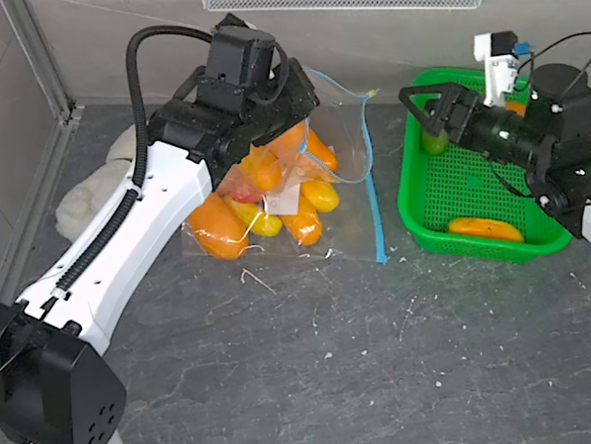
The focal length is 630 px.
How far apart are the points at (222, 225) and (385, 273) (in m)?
0.269
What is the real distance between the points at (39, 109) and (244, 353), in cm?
63.7
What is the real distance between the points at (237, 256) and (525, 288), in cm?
45.4
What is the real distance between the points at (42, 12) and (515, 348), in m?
0.976
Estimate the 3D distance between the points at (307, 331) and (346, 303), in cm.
7.5
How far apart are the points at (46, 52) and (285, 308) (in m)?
0.656
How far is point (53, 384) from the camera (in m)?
0.435
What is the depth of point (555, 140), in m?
0.654
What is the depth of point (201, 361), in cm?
90.5
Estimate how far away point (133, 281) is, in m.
0.505
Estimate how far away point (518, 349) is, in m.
0.914
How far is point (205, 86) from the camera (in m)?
0.611
